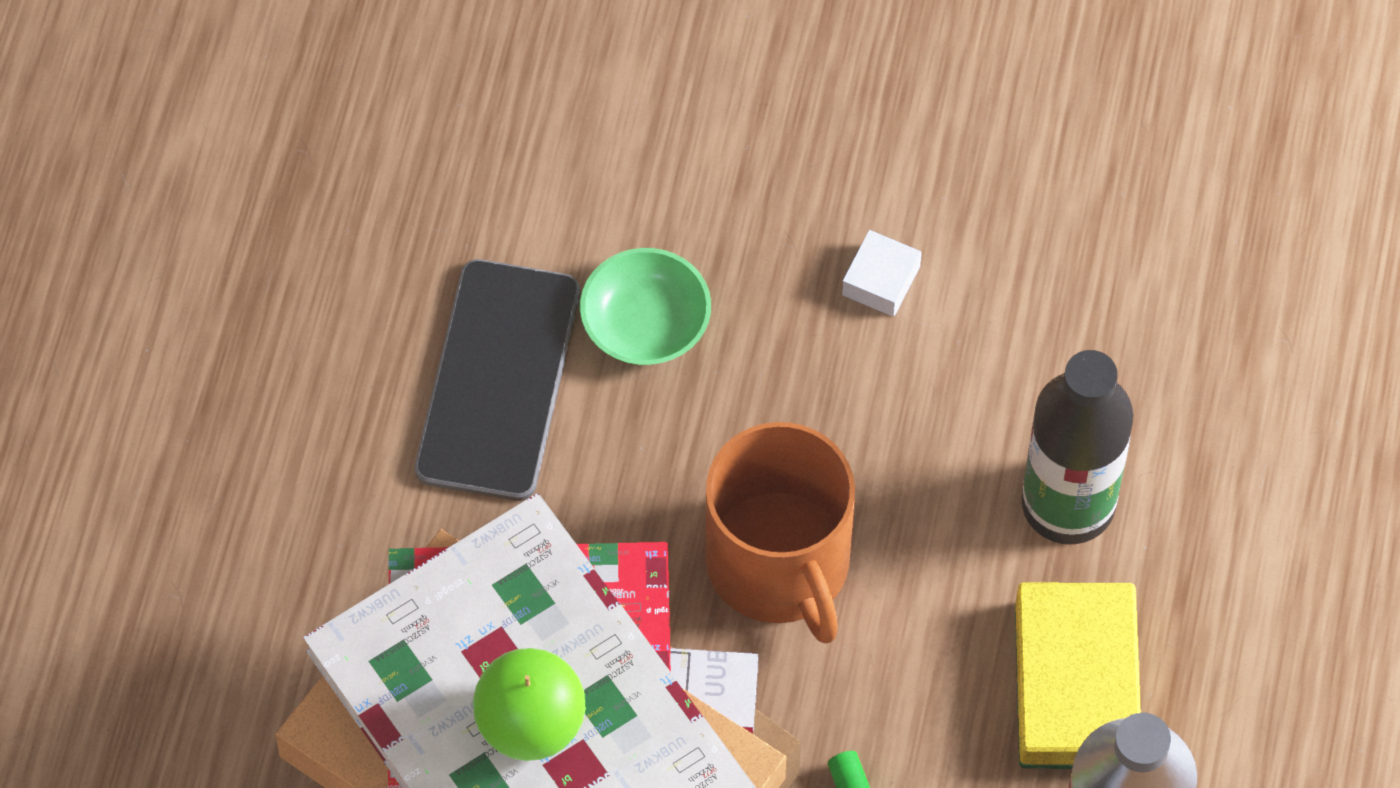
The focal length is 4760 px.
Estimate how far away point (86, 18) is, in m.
2.999
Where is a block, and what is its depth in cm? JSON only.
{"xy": [881, 273], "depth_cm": 290.0}
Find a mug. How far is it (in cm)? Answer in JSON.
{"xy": [780, 525], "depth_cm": 284.3}
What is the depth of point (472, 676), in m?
2.646
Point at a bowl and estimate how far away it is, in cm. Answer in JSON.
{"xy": [645, 306], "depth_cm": 290.6}
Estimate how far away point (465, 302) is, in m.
2.902
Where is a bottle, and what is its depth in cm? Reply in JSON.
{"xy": [1077, 451], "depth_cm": 273.0}
